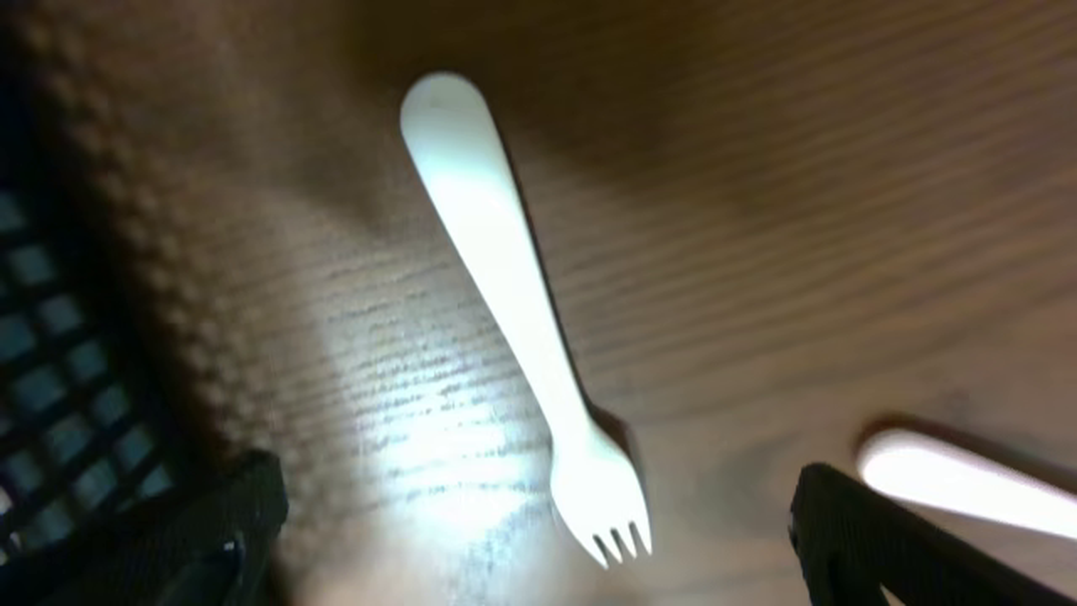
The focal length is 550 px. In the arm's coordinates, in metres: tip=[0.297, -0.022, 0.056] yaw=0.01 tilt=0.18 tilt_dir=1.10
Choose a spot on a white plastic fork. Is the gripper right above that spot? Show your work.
White plastic fork: at (446, 123)
Where the gripper would land: (514, 359)
Offset right in the picture: about -0.017 m
Offset up in the picture: about 0.065 m
Picture right, in the arm's axes = (cos(yaw), sin(yaw)) = (cos(0.01), sin(0.01)) = (1.000, 0.010)
Picture up, in the arm's axes = (-sin(yaw), cos(yaw)) = (-0.010, 1.000)
Move = offset right * picture right + offset up * picture up = -0.017 * (1.000, 0.010) + 0.065 * (-0.010, 1.000) = (-0.018, 0.065) m
Goal = tip + move = (0.297, -0.022) + (-0.018, 0.065) = (0.279, 0.043) m
Length of the move = sqrt((-0.018)^2 + 0.065^2) = 0.067 m
Lined up (within 0.02 m)? 0.067 >= 0.02, so no
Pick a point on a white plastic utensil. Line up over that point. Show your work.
White plastic utensil: at (926, 472)
Where the gripper would land: (514, 359)
Offset right in the picture: about 0.138 m
Offset up in the picture: about -0.043 m
Picture right, in the arm's axes = (cos(yaw), sin(yaw)) = (cos(0.01), sin(0.01)) = (1.000, 0.010)
Picture up, in the arm's axes = (-sin(yaw), cos(yaw)) = (-0.010, 1.000)
Move = offset right * picture right + offset up * picture up = 0.138 * (1.000, 0.010) + (-0.043) * (-0.010, 1.000) = (0.138, -0.042) m
Goal = tip + move = (0.297, -0.022) + (0.138, -0.042) = (0.435, -0.064) m
Length of the move = sqrt(0.138^2 + (-0.042)^2) = 0.144 m
Lined up to begin with (within 0.02 m)? 0.144 >= 0.02, so no
